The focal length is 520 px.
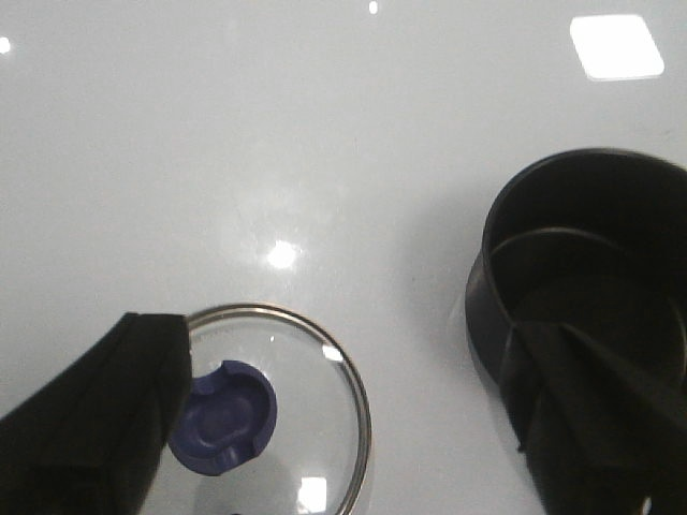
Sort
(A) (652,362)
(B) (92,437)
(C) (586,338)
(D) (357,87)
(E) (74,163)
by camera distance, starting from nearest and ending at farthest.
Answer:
(B) (92,437) → (C) (586,338) → (A) (652,362) → (E) (74,163) → (D) (357,87)

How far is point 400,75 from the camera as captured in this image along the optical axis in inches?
19.68

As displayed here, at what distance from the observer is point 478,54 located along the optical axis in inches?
20.27

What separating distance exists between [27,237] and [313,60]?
0.291 m

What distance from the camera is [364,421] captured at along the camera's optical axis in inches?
13.39

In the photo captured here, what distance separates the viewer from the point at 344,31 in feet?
1.733

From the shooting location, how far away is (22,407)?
75 mm

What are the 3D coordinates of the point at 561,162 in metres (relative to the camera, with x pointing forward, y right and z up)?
(0.344, 0.141, 0.046)

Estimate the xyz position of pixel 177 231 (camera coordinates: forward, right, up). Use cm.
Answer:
(41.2, -13.0, 0.2)

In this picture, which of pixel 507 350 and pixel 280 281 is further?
pixel 280 281

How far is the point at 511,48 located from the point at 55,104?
1.409ft

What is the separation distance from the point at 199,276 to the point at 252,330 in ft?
0.199

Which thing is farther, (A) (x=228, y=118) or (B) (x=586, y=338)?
(A) (x=228, y=118)

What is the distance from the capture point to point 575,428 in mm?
76

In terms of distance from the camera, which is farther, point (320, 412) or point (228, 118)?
point (228, 118)

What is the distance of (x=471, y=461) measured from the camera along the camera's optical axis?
332mm

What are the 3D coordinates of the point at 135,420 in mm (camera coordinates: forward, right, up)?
(76, -30, -27)

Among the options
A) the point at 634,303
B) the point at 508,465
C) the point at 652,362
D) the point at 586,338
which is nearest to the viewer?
the point at 586,338

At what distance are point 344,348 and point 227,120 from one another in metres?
0.234

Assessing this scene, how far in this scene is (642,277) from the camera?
1.282ft

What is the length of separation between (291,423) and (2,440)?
0.291 metres

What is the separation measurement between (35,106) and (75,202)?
0.118 meters

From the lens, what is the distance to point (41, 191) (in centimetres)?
42.8
